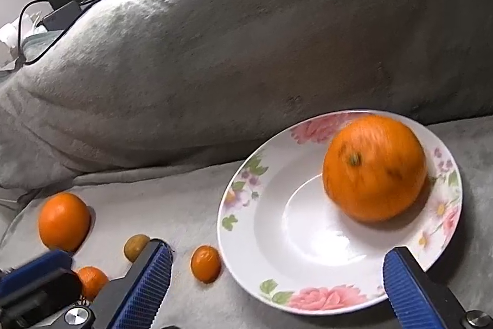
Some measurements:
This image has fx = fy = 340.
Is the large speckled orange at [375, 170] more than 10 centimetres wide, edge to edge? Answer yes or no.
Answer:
no
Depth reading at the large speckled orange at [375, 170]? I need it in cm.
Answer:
roughly 20.1 centimetres
